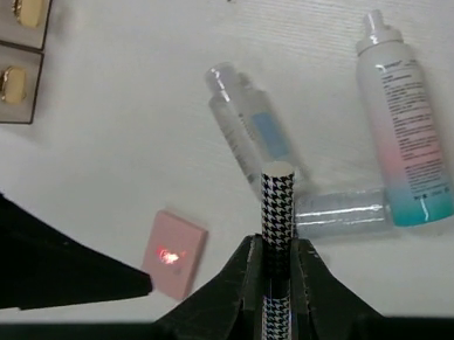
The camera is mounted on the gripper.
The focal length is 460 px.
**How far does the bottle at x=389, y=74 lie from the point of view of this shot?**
313 mm

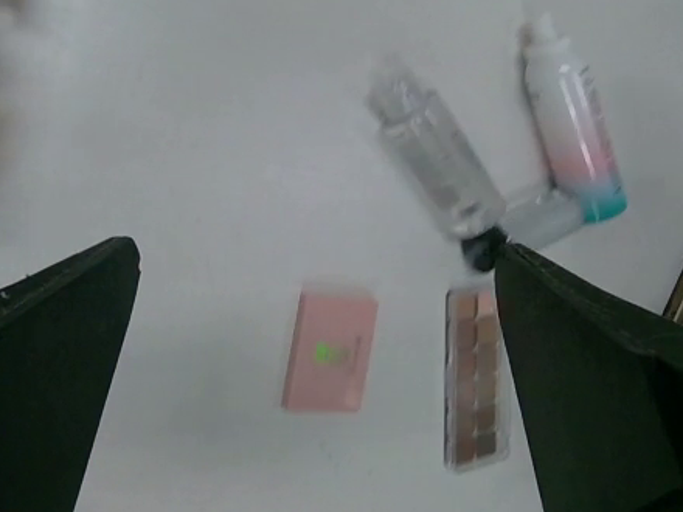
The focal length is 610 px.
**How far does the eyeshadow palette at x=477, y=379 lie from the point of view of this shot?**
436 mm

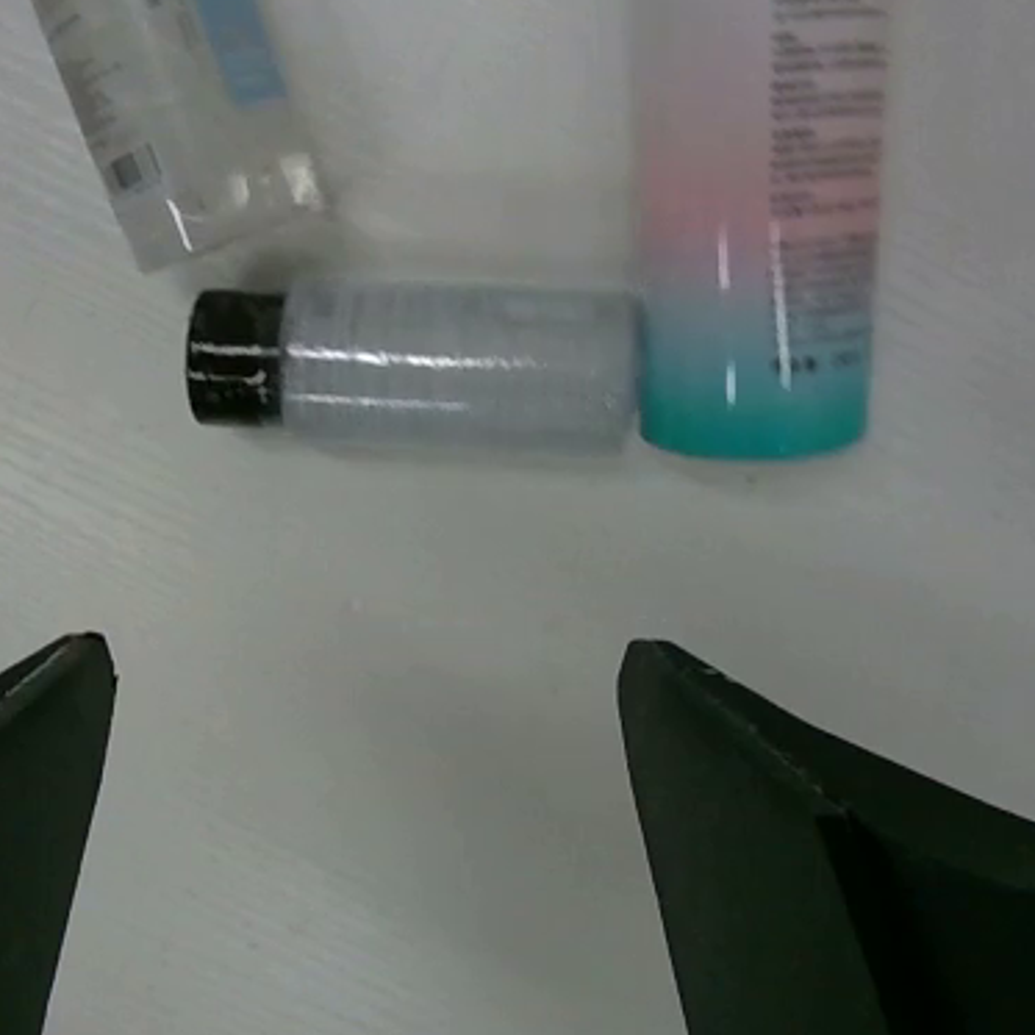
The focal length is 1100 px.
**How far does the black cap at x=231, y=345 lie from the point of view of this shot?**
219 mm

